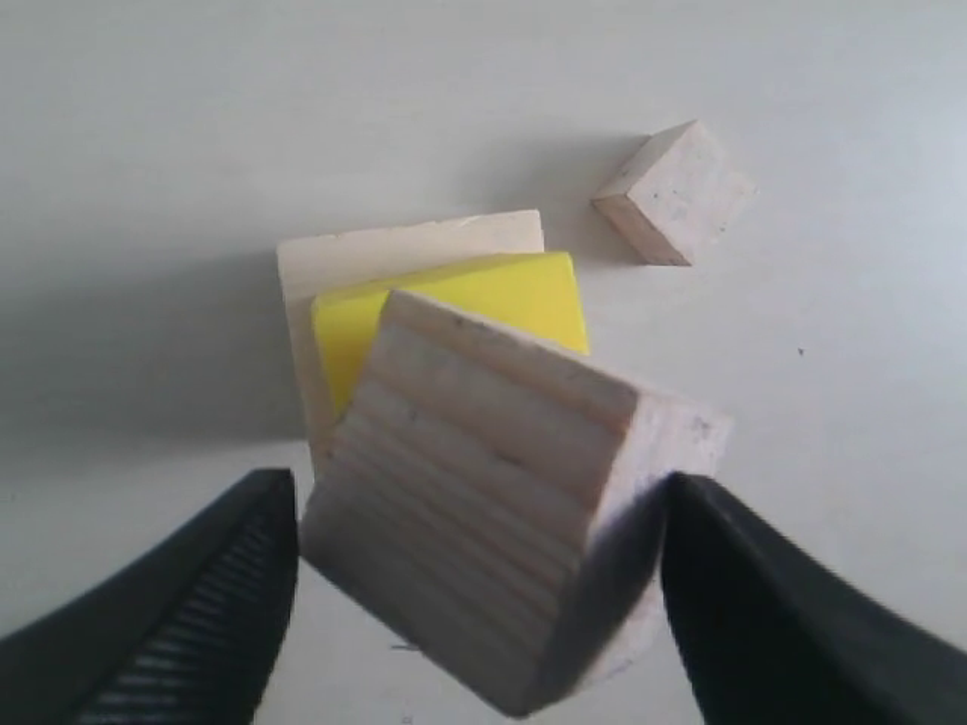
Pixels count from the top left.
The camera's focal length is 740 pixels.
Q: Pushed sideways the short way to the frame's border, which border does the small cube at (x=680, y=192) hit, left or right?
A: right
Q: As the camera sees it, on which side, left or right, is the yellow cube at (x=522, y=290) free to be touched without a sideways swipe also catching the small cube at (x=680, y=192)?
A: left
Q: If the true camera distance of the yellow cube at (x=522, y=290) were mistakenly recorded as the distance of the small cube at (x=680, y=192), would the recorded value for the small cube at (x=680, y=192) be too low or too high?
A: too low
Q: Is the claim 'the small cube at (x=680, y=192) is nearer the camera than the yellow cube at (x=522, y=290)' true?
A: no
